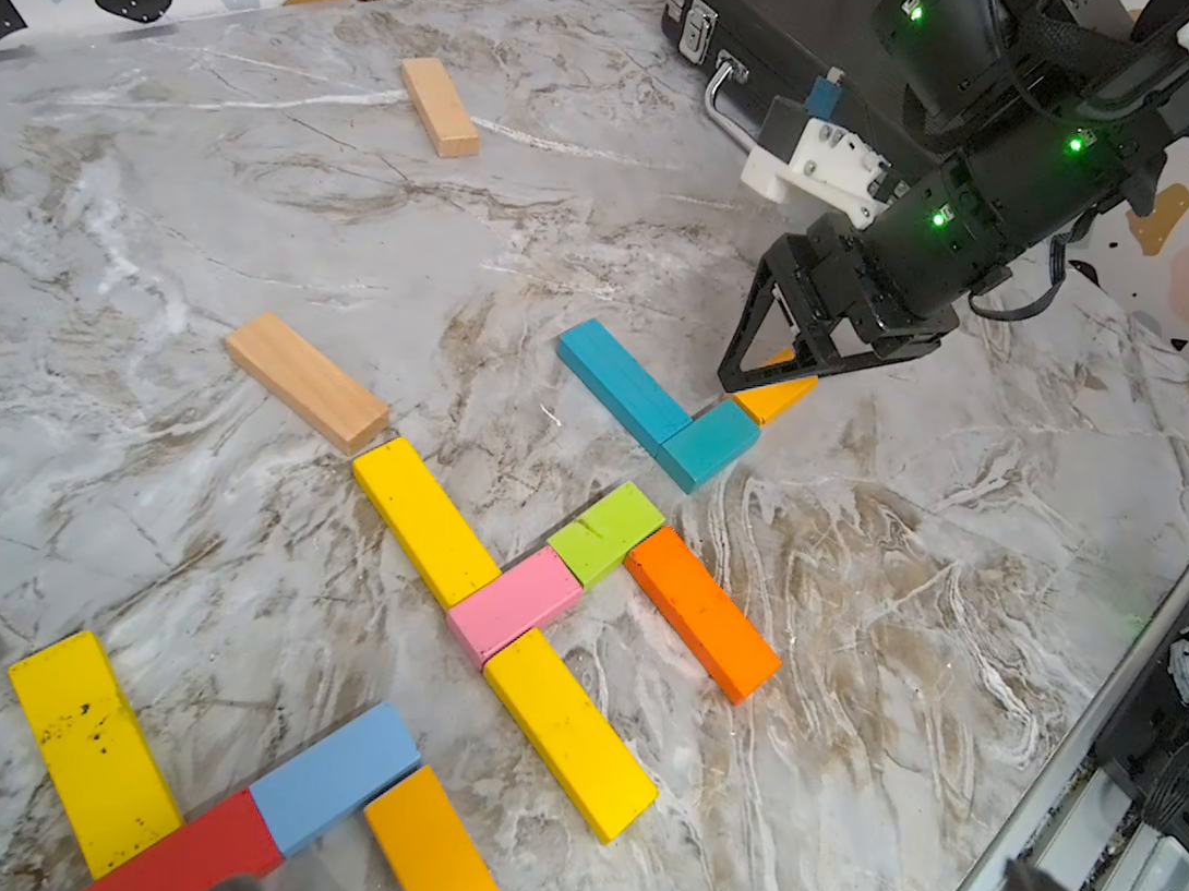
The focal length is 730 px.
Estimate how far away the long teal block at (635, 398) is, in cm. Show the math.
Physical size ≈ 8.8 cm
Opposite edges: (570, 330), (671, 436)
Size in pixels = sqrt((671 - 570)^2 + (436 - 330)^2) = 146 px
Distance = focal length * physical size / size in pixels = 730 * 8.8 / 146 = 44.0 cm
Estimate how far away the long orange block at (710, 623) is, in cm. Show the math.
Physical size ≈ 8.8 cm
Opposite edges: (645, 541), (760, 685)
Size in pixels = sqrt((760 - 645)^2 + (685 - 541)^2) = 184 px
Distance = focal length * physical size / size in pixels = 730 * 8.8 / 184 = 34.9 cm
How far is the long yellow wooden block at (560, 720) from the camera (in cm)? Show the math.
Physical size ≈ 8.9 cm
Opposite edges: (508, 648), (633, 820)
Size in pixels = sqrt((633 - 508)^2 + (820 - 648)^2) = 213 px
Distance = focal length * physical size / size in pixels = 730 * 8.9 / 213 = 30.5 cm
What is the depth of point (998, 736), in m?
0.391
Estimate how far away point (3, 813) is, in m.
0.276
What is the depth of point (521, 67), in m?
0.594
